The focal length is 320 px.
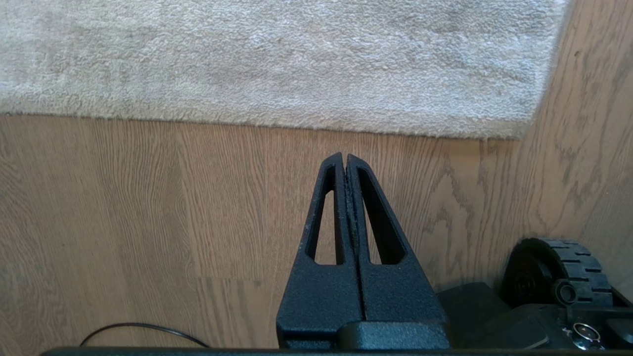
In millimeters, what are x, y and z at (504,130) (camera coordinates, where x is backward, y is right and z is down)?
(-429, 255, -72)

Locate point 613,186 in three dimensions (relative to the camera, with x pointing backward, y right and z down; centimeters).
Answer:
(-47.0, 44.5, 0.5)

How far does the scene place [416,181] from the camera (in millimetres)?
481

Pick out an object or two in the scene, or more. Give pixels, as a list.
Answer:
- thin black cable [140,325]

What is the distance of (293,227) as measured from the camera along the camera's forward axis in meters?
0.52

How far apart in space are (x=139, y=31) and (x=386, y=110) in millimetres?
332

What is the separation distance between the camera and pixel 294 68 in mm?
410

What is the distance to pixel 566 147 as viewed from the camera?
1.475ft

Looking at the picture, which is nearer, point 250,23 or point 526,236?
point 250,23

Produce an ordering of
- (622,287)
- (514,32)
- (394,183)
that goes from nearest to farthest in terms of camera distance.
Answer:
(514,32)
(394,183)
(622,287)

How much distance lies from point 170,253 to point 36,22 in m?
0.37

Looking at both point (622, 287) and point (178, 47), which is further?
point (622, 287)

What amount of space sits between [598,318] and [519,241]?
18.9 centimetres

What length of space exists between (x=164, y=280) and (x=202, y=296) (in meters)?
0.07

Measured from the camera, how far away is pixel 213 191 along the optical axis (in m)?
0.50

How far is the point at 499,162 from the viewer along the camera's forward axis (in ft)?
1.52

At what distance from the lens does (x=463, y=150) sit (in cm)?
45.9

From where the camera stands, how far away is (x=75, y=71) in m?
0.42
